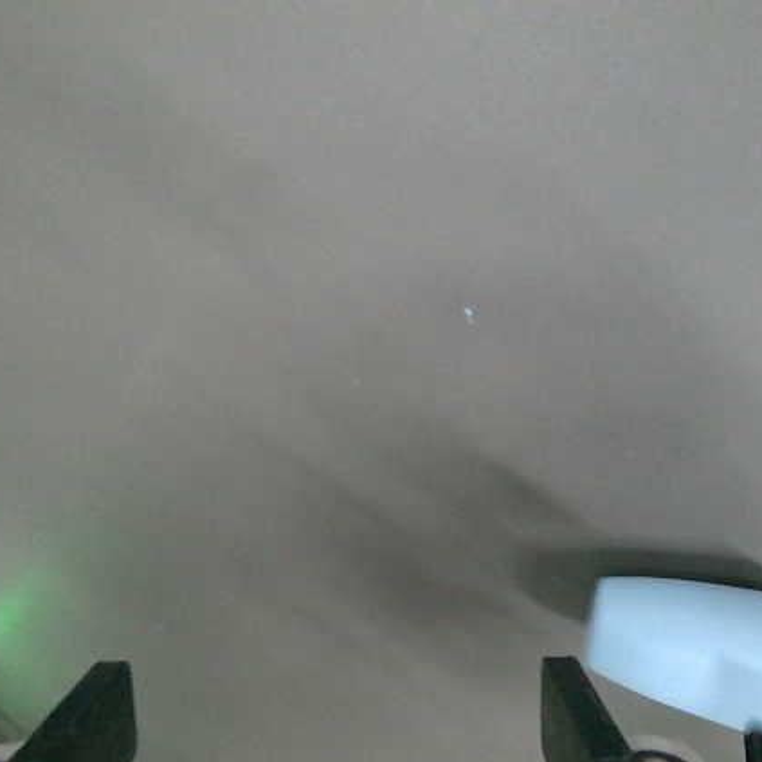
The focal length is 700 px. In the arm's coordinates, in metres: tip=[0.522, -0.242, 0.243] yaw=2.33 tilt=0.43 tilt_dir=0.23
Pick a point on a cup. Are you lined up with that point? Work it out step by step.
Cup: at (701, 649)
Spot straight below the gripper: (468, 353)
Gap right in the image ≈ 0.137 m
Gap up in the image ≈ -0.138 m
Image right, in the arm's axes = (cos(yaw), sin(yaw)) = (cos(2.33), sin(2.33)) = (-0.688, 0.725)
Image up, in the arm's axes = (-sin(yaw), cos(yaw)) = (-0.725, -0.688)
Move = gap right × image right + gap up × image up = 0.137 × (-0.688, 0.725) + (-0.138) × (-0.725, -0.688) = (0.006, 0.194) m
Target = tip + move = (0.522, -0.242) + (0.006, 0.194) = (0.528, -0.048) m
Length of the move = √(0.006² + 0.194²) = 0.194 m
Lined up (within 0.02 m)? 0.194 ≥ 0.02, so no
